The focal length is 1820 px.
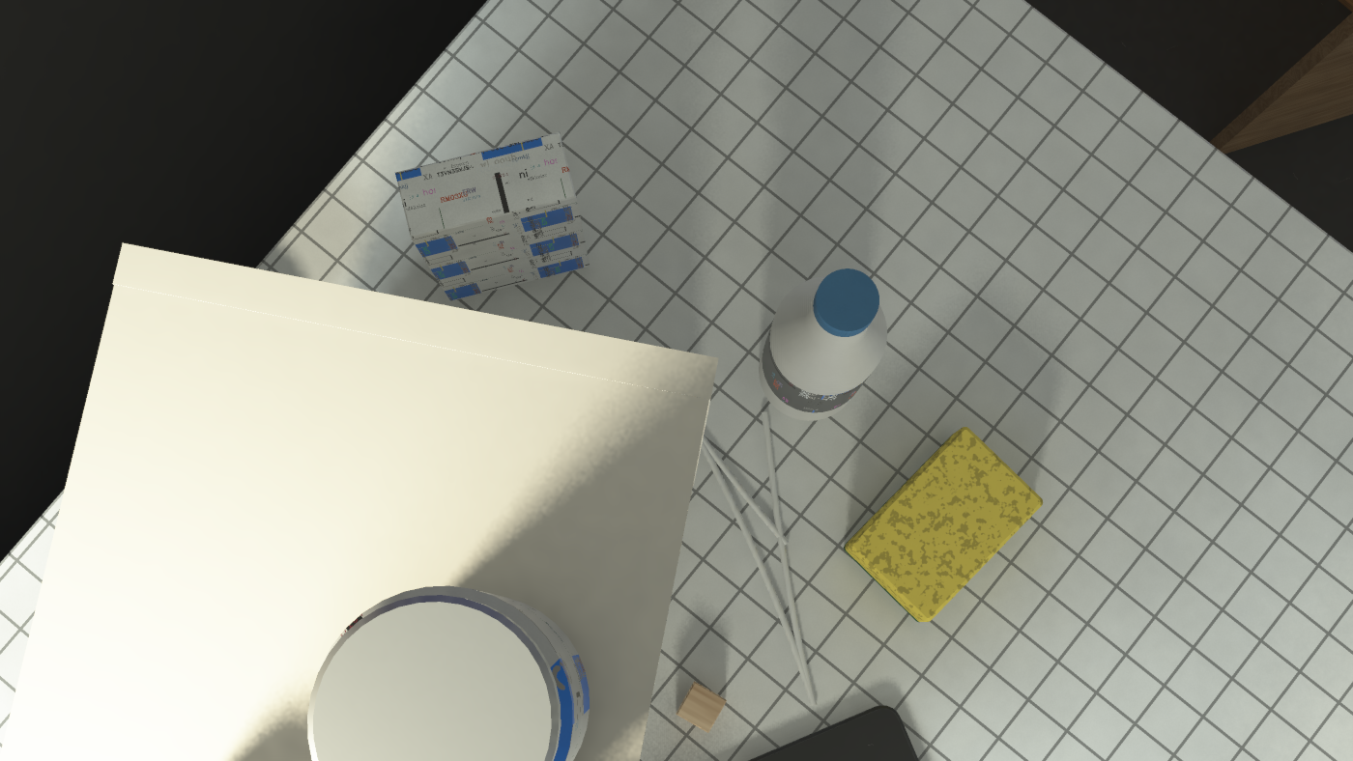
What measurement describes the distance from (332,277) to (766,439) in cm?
27.7

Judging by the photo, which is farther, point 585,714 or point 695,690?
point 695,690

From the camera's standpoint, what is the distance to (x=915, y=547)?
1.035 metres

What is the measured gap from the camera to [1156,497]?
1076 mm

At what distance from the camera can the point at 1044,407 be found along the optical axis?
108.3cm

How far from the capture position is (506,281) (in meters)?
1.074

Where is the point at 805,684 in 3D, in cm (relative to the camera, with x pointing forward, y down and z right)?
(105.6, 17.6, 7.5)

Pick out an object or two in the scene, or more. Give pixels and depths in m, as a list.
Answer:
- sponge (943, 524): 1.037 m
- cube (701, 707): 1.036 m

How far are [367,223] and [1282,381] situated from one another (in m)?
0.555

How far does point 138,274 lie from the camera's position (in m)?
0.689

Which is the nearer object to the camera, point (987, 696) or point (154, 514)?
point (154, 514)

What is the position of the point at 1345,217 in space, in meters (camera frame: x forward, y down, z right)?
(1.910, -0.171, 0.701)

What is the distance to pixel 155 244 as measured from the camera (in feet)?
5.230

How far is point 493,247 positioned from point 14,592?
357mm

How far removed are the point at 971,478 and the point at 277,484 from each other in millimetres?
481

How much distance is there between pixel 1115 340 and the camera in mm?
1089

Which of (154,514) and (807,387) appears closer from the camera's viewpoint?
(154,514)

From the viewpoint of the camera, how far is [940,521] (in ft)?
3.402
